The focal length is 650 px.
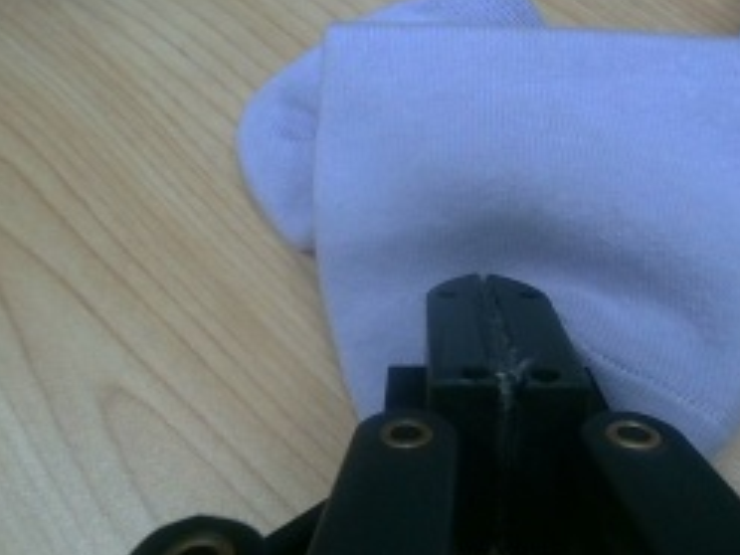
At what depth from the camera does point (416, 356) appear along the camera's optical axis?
0.307 ft

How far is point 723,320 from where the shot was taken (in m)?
0.09

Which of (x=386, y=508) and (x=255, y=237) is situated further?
(x=255, y=237)

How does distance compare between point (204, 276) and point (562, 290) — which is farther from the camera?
point (204, 276)

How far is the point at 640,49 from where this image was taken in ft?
0.32

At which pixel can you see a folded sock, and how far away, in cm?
[553,201], 9.3 cm

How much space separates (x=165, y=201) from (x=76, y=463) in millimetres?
54

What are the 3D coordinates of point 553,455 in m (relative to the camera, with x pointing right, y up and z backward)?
(0.021, -0.021, -0.073)

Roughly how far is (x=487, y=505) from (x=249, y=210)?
0.265 feet

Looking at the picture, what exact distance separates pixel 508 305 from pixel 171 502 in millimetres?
64

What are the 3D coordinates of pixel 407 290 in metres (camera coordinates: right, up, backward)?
(0.006, -0.002, -0.097)

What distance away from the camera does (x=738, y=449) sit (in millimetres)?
99

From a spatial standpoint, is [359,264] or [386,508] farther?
[359,264]

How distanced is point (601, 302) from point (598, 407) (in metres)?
0.02

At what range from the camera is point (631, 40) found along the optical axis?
0.319ft

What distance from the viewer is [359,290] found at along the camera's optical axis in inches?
3.89

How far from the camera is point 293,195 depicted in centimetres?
12.8

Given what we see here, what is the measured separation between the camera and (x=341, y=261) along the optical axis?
101 millimetres
